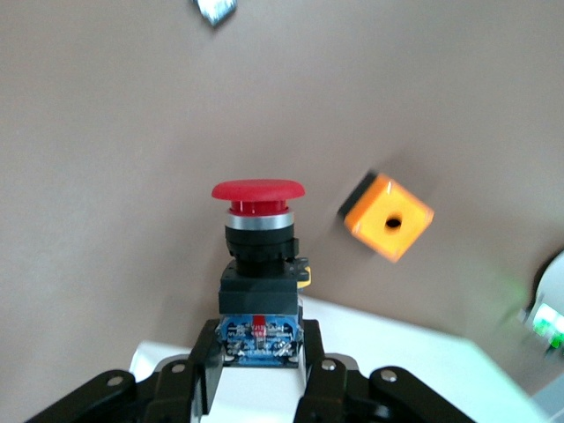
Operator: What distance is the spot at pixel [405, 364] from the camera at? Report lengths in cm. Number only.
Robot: 44.2
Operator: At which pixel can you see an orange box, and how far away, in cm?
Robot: [389, 218], 42.3 centimeters
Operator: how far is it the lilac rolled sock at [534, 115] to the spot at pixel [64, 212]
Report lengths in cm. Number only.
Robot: Lilac rolled sock not found
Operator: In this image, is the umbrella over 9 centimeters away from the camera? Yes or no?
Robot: Not in the image
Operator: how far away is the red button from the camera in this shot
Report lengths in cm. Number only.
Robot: 14.1
